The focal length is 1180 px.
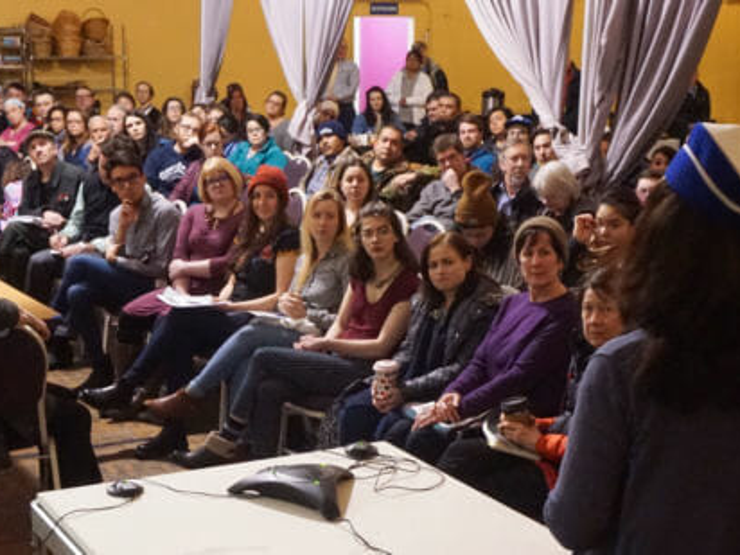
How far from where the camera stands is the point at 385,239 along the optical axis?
4.32m

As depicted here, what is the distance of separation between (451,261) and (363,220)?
55 cm

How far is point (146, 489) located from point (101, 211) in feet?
13.6

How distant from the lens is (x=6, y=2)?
13853mm

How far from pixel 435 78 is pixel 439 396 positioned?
31.7ft

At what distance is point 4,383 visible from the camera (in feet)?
11.8

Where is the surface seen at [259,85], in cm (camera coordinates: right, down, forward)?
(-147, -255, 1555)

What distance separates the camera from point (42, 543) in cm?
246

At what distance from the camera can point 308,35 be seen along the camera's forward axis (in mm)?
9286

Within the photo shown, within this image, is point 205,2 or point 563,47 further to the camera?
point 205,2

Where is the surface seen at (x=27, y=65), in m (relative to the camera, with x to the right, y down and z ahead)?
(-4.01, -2.48, 13.66)

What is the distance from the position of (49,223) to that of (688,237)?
5614 mm

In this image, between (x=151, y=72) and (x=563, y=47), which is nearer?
(x=563, y=47)

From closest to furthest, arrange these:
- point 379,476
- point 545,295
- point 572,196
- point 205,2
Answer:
point 379,476
point 545,295
point 572,196
point 205,2

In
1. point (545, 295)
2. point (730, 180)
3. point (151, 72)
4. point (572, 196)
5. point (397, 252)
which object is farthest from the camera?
point (151, 72)

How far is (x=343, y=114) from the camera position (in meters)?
12.3

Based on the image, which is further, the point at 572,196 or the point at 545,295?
the point at 572,196

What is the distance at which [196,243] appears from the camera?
18.1 feet

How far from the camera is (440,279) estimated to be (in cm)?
391

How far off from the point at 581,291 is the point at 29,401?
1.74m

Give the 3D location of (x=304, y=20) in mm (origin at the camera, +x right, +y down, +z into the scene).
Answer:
(-538, -2103, 9621)

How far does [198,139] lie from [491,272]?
3.69 m

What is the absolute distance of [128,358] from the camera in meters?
5.57
